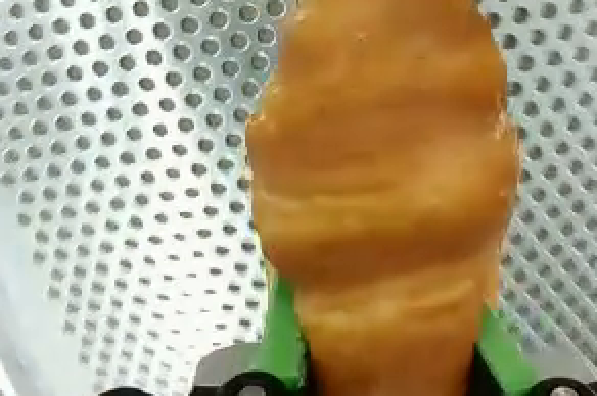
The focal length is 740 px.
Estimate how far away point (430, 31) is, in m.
0.115
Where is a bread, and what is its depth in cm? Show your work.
Position in the image: (383, 141)
Opposite edges: (258, 230), (503, 230)
Span in pixels = 503 − 258 = 245 px
True span ≈ 4.1 cm
Distance = focal length × true span / span in pixels = 740 × 4.1 / 245 = 12.4 cm
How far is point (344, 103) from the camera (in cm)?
11.5
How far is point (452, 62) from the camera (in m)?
0.116
